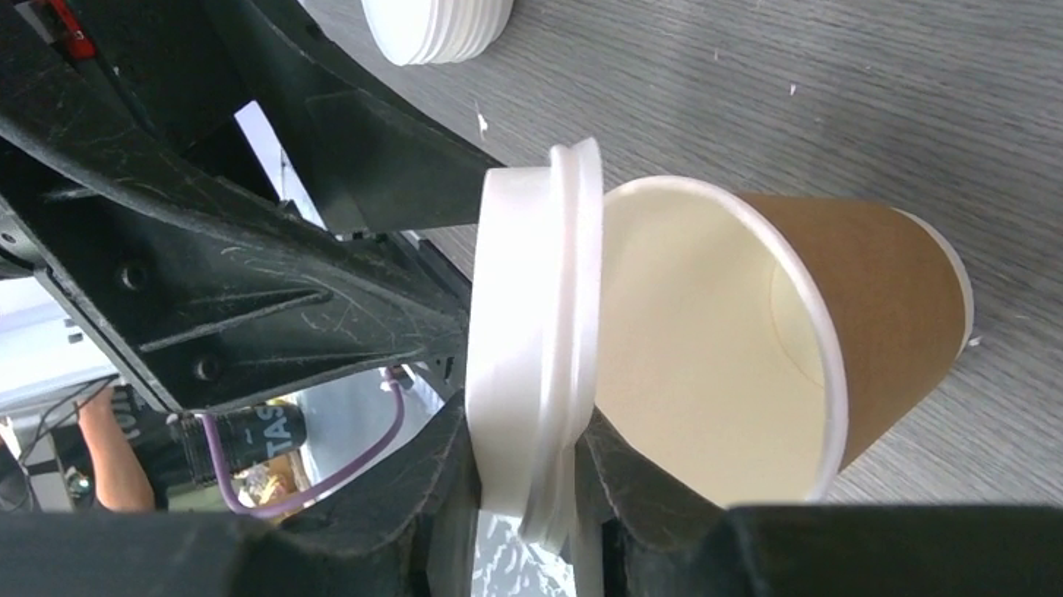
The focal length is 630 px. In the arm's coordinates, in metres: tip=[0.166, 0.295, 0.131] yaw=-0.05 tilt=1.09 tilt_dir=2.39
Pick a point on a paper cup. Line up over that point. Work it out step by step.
Paper cup: pixel (785, 327)
Where the gripper would land: (804, 329)
Error right in the image ≈ -0.006 m
Error up in the image ≈ 0.000 m
Image right, in the arm's axes = (cos(yaw), sin(yaw)) = (cos(-0.05), sin(-0.05)) = (0.999, -0.050)
Image up, in the arm's axes = (-sin(yaw), cos(yaw)) = (0.050, 0.999)
Move = error right × image right + error up × image up = -0.006 × (0.999, -0.050) + 0.000 × (0.050, 0.999) = (-0.006, 0.000) m
New position = tip + move = (0.166, 0.295) + (-0.006, 0.000) = (0.160, 0.295) m
Length of the move = √((-0.006)² + 0.000²) = 0.006 m
Lined up to begin with (within 0.02 m)? 0.006 < 0.02, so yes
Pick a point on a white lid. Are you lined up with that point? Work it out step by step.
White lid: pixel (540, 223)
Where the gripper would land: (804, 329)
Error right in the image ≈ 0.015 m, ignoring height (the point only appears left of the landing spot because of the viewpoint)
Error up in the image ≈ 0.044 m
Image right, in the arm's axes = (cos(yaw), sin(yaw)) = (cos(-0.05), sin(-0.05)) = (0.999, -0.050)
Image up, in the arm's axes = (-sin(yaw), cos(yaw)) = (0.050, 0.999)
Move = error right × image right + error up × image up = 0.015 × (0.999, -0.050) + 0.044 × (0.050, 0.999) = (0.017, 0.043) m
New position = tip + move = (0.166, 0.295) + (0.017, 0.043) = (0.183, 0.338) m
Length of the move = √(0.017² + 0.043²) = 0.046 m
Lined up (within 0.02 m)? 0.046 ≥ 0.02, so no
